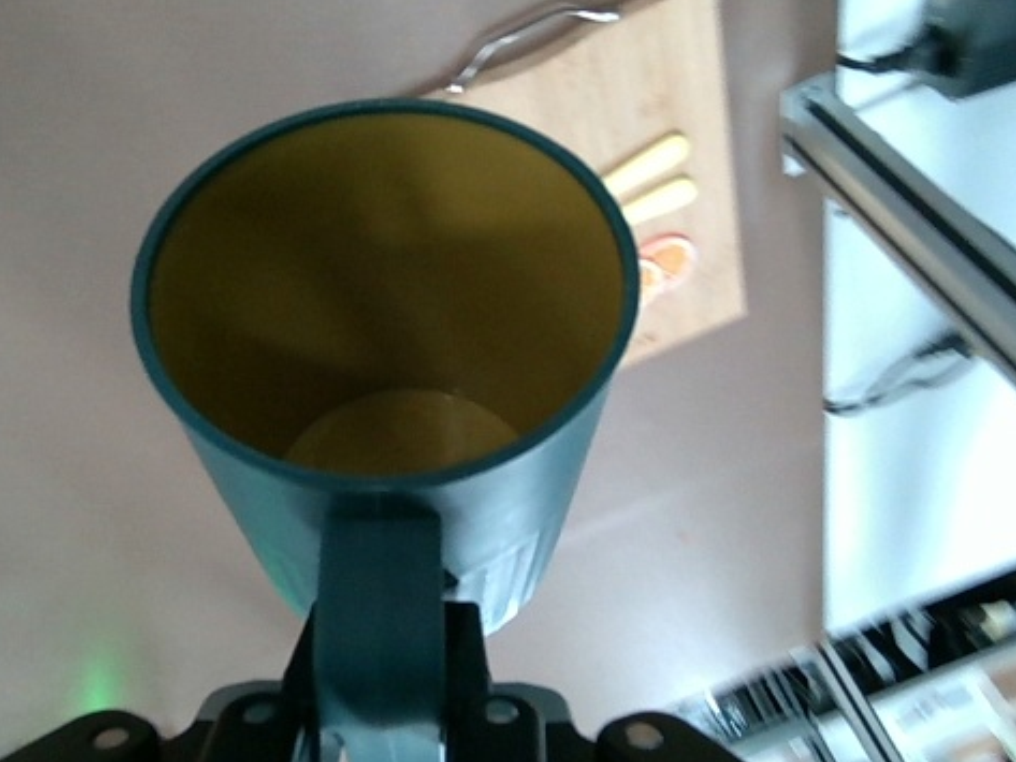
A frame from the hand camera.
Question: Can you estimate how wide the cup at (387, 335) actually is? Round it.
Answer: roughly 3 inches

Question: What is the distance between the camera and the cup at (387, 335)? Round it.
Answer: roughly 8 inches

